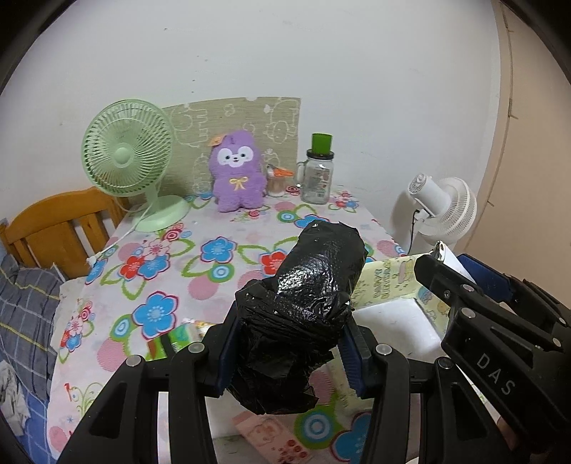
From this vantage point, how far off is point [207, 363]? Around 6.8 centimetres.
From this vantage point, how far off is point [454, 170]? Around 77.6 centimetres.
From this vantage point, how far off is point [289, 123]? Around 56.6 centimetres.
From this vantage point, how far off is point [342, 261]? Around 10.3 centimetres.
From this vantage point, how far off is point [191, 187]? Around 61.4 centimetres.
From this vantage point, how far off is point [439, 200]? Around 62.5 centimetres.
